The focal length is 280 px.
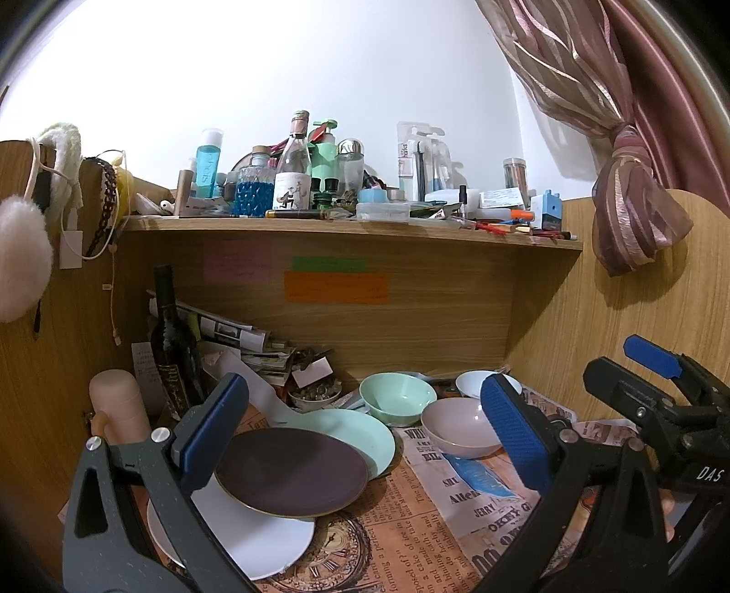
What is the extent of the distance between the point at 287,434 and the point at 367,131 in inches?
23.41

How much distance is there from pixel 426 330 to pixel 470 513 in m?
0.402

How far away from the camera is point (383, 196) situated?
0.326 m

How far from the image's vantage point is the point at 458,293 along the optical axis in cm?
59.7

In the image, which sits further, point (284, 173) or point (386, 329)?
point (386, 329)

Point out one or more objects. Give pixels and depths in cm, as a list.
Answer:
- newspaper-covered worktop (410,525): 23.6 cm

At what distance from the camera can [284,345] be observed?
0.516m

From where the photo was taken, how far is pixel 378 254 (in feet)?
1.834

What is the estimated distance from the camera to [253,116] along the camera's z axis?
1.579 ft

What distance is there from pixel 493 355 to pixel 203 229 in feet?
2.174

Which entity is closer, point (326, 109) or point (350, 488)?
point (350, 488)

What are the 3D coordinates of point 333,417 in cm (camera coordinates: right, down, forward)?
(-5.5, 21.9, 46.4)

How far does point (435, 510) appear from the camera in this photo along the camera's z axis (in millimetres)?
256

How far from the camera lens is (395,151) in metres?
0.543

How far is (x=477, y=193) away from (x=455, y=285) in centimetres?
21.5

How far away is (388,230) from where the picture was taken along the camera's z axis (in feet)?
1.103

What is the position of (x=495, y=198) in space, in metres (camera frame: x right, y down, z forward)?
(0.230, -0.168, 0.435)

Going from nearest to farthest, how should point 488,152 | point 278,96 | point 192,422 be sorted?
point 192,422 < point 278,96 < point 488,152
